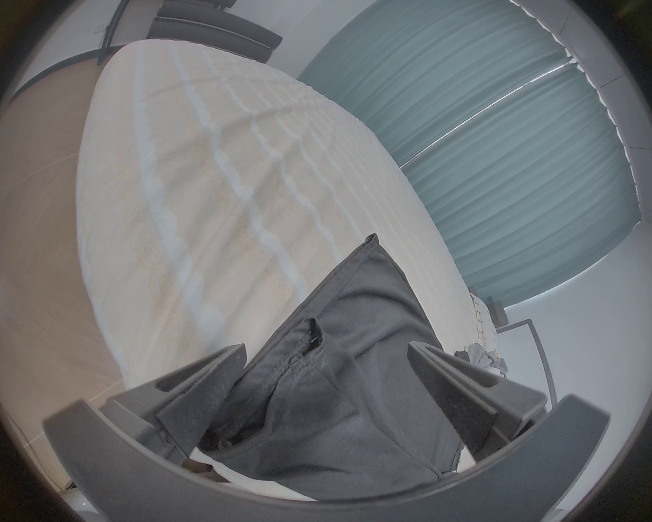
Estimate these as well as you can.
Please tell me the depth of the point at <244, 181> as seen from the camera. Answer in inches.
6.3 in.
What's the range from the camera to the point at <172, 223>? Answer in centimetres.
9.9 cm.
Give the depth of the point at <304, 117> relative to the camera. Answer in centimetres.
34.5 cm.
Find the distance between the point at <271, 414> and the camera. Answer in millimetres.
86 mm.
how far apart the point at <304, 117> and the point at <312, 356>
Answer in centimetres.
46.7 cm.
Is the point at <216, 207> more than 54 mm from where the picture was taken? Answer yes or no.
Yes.
